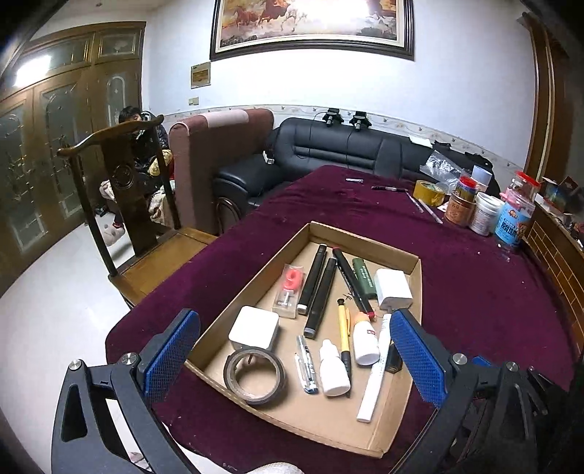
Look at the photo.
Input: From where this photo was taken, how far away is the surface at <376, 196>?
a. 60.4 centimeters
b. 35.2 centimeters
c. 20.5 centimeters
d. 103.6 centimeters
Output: a.
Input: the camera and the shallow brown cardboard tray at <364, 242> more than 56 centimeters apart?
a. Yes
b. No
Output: b.
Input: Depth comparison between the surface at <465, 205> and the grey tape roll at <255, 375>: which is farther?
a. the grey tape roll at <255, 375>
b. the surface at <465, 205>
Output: b.
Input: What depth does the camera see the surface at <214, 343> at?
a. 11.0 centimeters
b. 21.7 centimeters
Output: b.
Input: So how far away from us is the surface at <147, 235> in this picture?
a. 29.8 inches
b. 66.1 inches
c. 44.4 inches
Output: a.
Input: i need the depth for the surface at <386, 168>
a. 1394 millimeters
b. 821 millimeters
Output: a.
